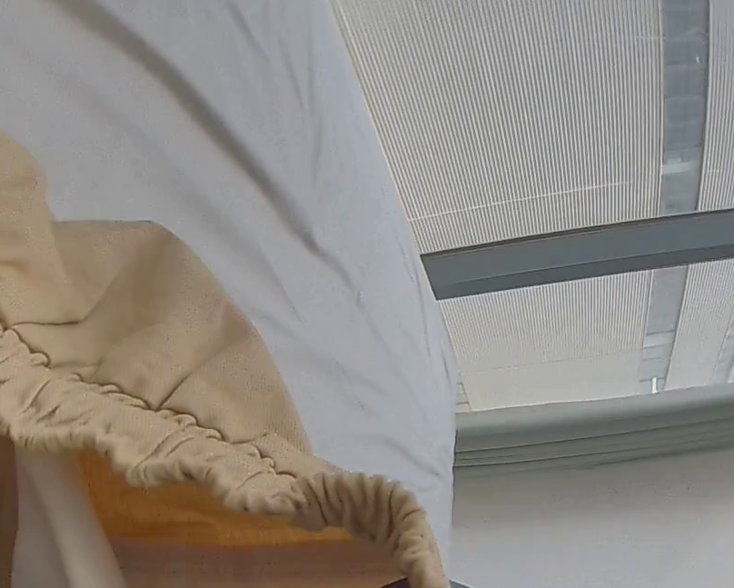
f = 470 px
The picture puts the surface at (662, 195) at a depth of 4.2ft.
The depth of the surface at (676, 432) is 5.5ft.
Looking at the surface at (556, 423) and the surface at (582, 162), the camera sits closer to the surface at (582, 162).
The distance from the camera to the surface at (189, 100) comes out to 1.5ft.
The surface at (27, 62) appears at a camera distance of 0.9ft.
